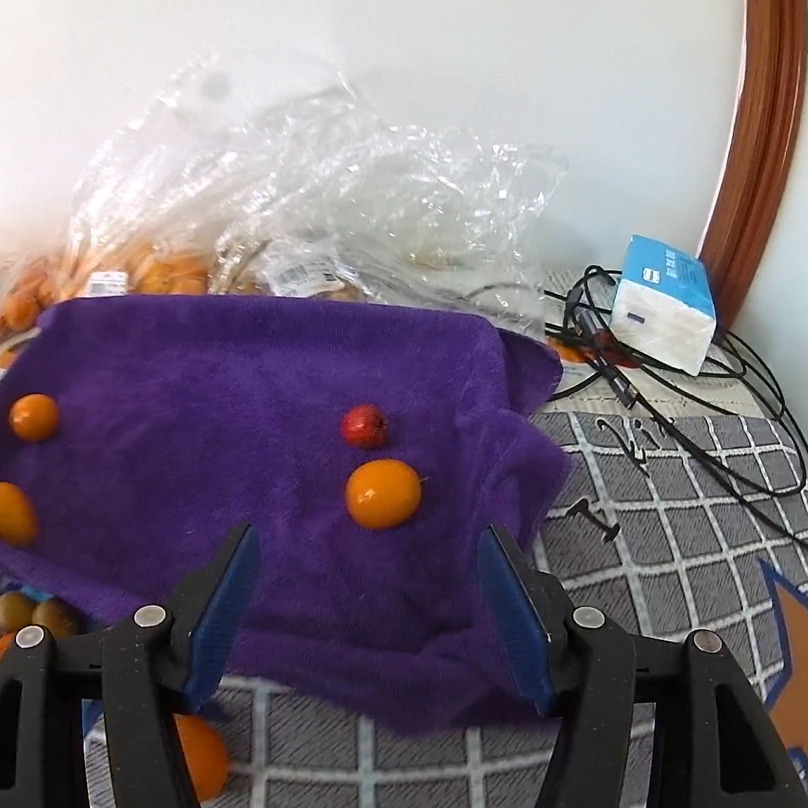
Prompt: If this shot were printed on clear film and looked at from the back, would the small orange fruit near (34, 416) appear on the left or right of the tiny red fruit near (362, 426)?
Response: right

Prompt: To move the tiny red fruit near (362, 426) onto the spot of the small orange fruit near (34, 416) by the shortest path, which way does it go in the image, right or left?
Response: left

